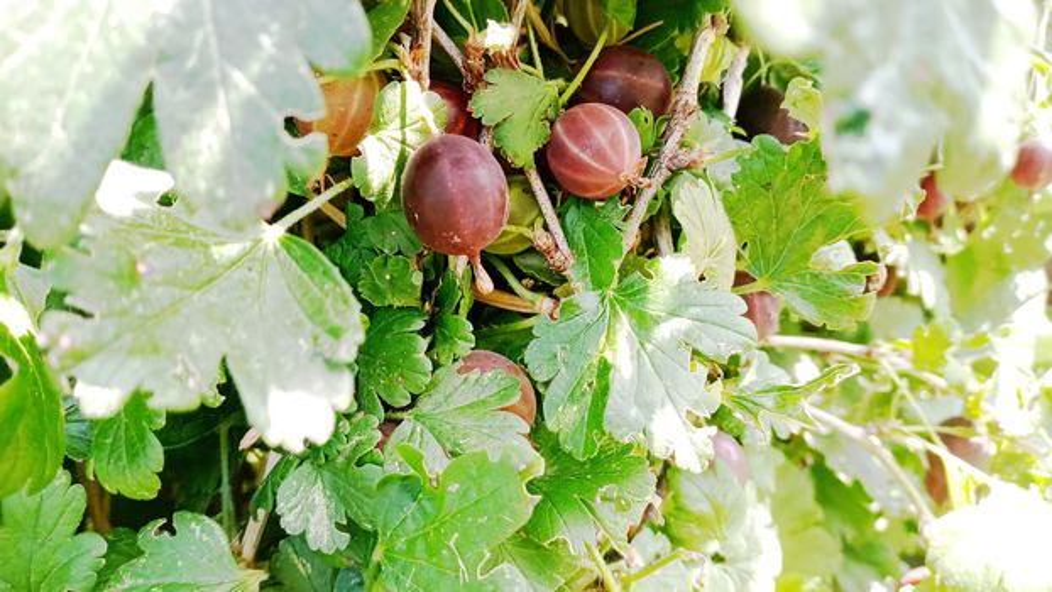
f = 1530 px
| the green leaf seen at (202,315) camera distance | 23 cm |
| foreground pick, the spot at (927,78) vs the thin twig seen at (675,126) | the spot at (927,78) |
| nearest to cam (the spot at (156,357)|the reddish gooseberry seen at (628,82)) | the spot at (156,357) |
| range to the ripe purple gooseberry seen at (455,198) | 25 cm |
